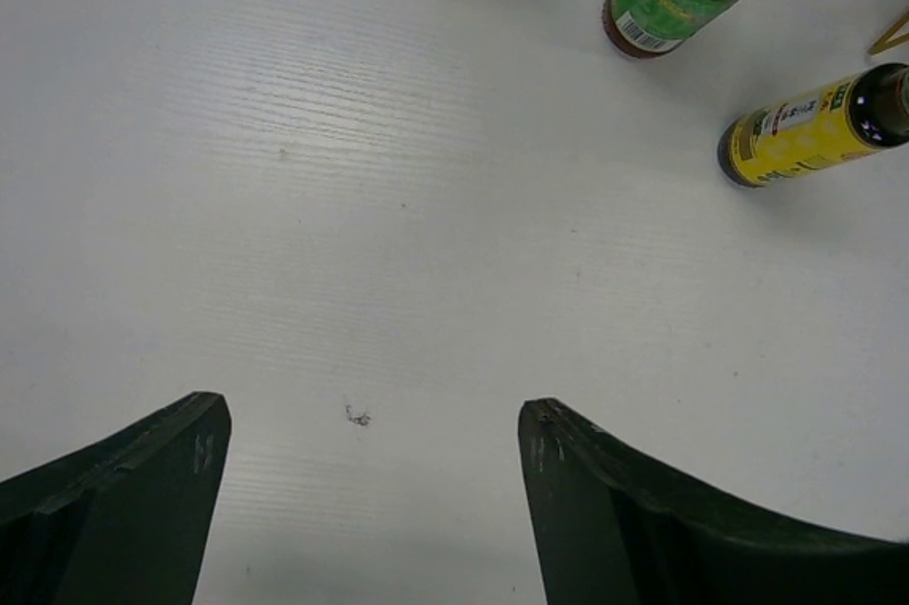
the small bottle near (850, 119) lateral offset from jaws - right: 20.7 cm
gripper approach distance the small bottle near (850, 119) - 16.7 cm
